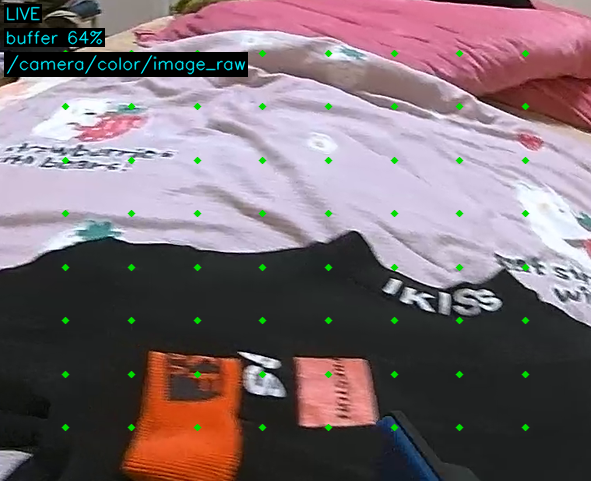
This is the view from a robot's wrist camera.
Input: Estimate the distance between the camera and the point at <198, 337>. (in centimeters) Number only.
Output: 26.6
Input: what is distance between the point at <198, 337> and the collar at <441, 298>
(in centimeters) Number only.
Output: 17.3
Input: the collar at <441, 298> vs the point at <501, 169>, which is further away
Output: point at <501, 169>
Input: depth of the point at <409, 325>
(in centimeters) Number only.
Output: 30.4
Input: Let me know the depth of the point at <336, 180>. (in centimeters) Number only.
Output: 45.8
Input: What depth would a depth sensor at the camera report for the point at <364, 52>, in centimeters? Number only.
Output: 65.6
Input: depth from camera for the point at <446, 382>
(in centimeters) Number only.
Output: 26.6
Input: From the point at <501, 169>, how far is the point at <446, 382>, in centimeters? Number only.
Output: 36.4
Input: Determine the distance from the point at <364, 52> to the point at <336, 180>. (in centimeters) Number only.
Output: 30.0
